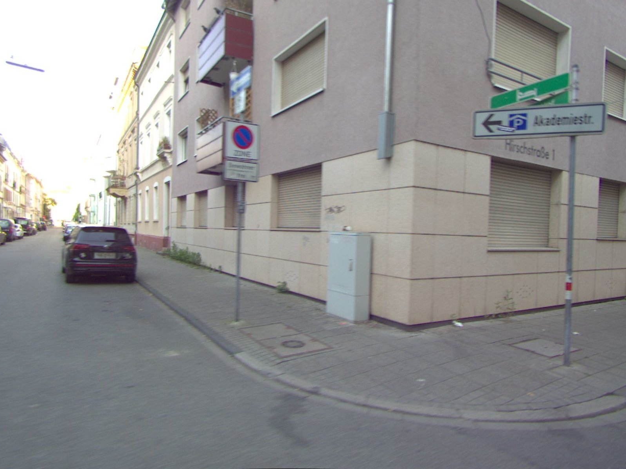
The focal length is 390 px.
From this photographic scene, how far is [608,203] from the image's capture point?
10055mm

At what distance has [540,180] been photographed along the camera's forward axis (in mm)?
8204

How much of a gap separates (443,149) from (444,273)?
1889mm

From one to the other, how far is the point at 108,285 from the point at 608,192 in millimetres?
12959

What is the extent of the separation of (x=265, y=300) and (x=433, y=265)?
3.40 m

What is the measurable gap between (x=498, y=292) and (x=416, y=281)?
2133 millimetres

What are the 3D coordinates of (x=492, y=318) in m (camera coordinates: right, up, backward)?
(3.12, -1.41, -6.92)

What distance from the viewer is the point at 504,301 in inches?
286

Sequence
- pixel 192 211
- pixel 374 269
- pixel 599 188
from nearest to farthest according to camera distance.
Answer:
pixel 374 269
pixel 599 188
pixel 192 211

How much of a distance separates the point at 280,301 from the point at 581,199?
6913mm

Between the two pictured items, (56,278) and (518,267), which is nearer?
(518,267)

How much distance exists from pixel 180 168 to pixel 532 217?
13371 millimetres

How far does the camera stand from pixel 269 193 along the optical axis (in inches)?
379

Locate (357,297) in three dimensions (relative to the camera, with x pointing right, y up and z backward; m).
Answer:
(0.73, -1.00, -6.42)

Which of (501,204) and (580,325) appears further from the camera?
(501,204)

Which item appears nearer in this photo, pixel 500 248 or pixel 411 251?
pixel 411 251

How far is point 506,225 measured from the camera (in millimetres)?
7662

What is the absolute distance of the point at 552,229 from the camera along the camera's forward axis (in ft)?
27.2

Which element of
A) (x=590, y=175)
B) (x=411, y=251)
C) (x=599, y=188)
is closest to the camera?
(x=411, y=251)

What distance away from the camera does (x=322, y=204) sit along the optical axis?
7.61 metres

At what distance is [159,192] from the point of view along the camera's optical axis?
2040 cm

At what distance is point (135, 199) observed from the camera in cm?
2729

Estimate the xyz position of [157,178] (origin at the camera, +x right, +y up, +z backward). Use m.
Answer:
(-8.67, 2.97, -20.93)
